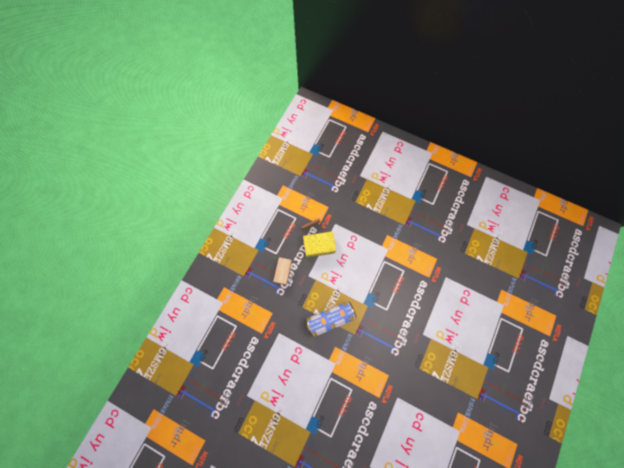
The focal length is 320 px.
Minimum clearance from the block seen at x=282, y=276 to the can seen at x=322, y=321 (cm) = 11.2
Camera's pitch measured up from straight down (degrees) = 15
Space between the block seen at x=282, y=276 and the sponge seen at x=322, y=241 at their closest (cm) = 4.5
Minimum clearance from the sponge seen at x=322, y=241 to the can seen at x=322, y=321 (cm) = 14.6
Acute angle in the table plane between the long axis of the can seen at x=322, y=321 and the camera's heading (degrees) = 69
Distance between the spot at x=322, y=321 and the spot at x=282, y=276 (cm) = 16.9
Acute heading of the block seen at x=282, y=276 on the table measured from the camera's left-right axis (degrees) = 79
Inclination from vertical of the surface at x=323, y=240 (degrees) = 90
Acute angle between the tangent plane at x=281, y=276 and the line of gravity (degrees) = 90
